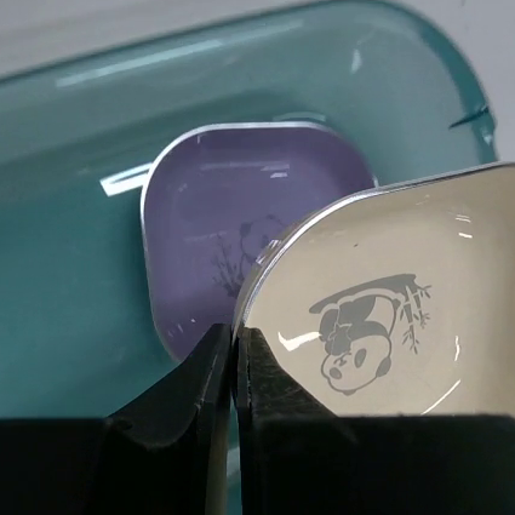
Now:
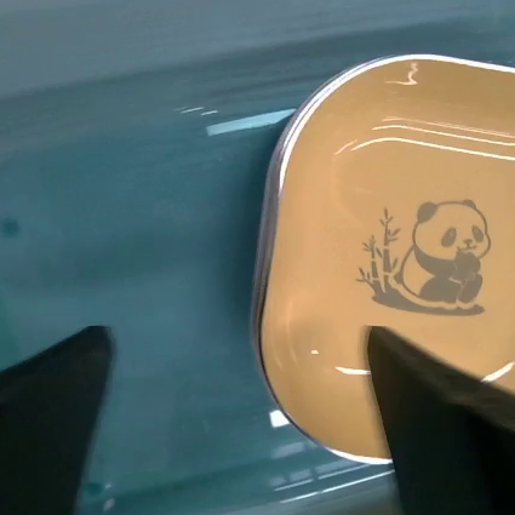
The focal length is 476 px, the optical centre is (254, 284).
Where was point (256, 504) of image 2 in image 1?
hidden
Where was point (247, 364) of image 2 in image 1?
[147, 358]
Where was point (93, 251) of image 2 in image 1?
[10, 291]
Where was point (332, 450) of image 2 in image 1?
hidden
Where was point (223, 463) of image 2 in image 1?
hidden
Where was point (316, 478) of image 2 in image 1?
hidden
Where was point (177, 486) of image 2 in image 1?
hidden
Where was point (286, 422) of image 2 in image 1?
hidden
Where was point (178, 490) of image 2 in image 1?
hidden
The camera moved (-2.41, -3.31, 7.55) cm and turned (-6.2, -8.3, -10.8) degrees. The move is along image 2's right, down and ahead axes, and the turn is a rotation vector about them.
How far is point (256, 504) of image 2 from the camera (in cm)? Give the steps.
Match in image 1: hidden, so can't triangulate
Estimated depth ≈ 24.0 cm
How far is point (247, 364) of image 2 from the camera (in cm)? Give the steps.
Match in image 1: (147, 358)
Lens distortion: small
With the camera's turn undone = (147, 358) rotated by (6.2, 8.3, 10.8) degrees = (211, 291)
Disparity in y = 291 - 364 = -73 px
Pixels from centre = 291 - 284 = 7 px
Depth = (focal length * move down - pixels from centre * move ahead) / disparity = (476 * (-3.31) - 7 * 7.55) / (-73) = (-1575.56 - 52.85) / (-73) = -1628.41 / (-73) = 22.3 cm
